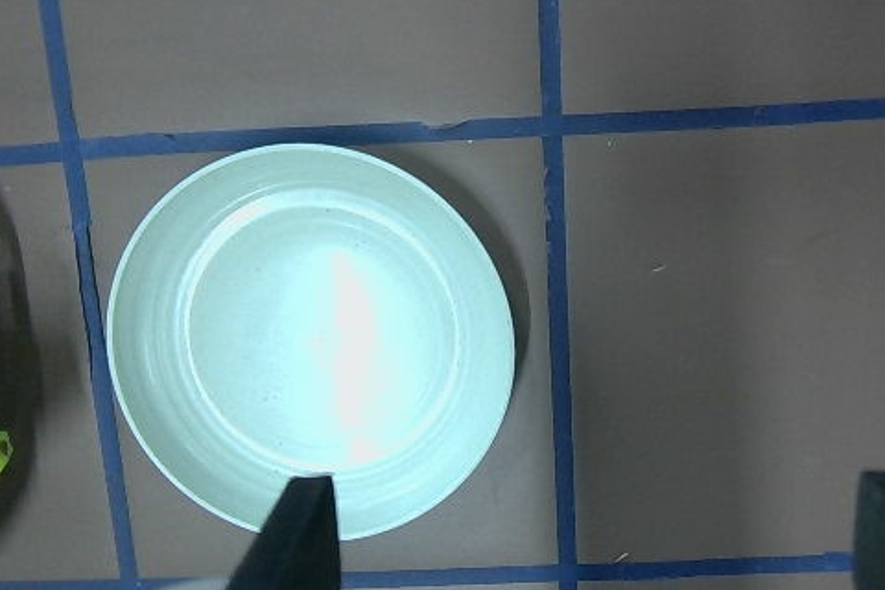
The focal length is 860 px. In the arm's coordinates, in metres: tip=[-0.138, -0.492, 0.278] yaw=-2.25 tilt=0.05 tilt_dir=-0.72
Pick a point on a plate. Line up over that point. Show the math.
Plate: pixel (310, 321)
Spot straight below the gripper: (567, 270)
Offset right in the image ≈ -0.129 m
Offset up in the image ≈ -0.023 m
Image right, in the arm's axes = (cos(yaw), sin(yaw)) = (cos(-2.25), sin(-2.25)) = (-0.628, -0.778)
Image up, in the arm's axes = (-sin(yaw), cos(yaw)) = (0.778, -0.628)
Move = offset right * image right + offset up * image up = -0.129 * (-0.628, -0.778) + (-0.023) * (0.778, -0.628) = (0.063, 0.115) m
Goal = tip + move = (-0.138, -0.492) + (0.063, 0.115) = (-0.075, -0.377) m
Length of the move = sqrt(0.063^2 + 0.115^2) = 0.131 m
Lined up to begin with (within 0.02 m)? 0.131 >= 0.02, so no
